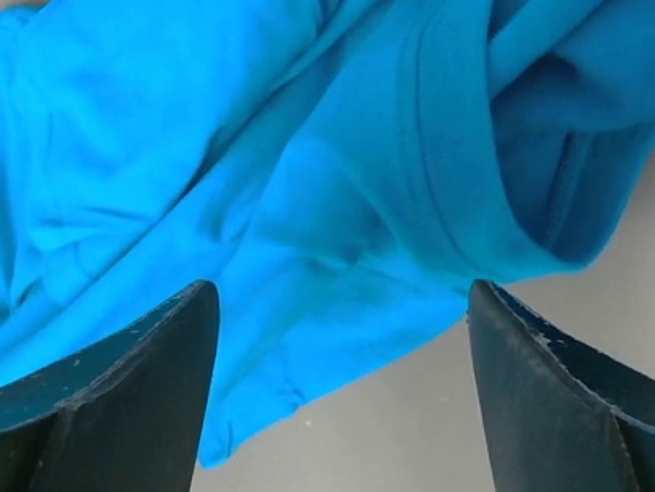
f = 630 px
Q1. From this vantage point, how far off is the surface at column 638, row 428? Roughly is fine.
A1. 3 inches

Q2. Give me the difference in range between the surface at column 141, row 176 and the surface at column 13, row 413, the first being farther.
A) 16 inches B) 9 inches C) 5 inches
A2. C

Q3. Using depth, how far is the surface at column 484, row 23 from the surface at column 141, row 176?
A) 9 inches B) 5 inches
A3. B

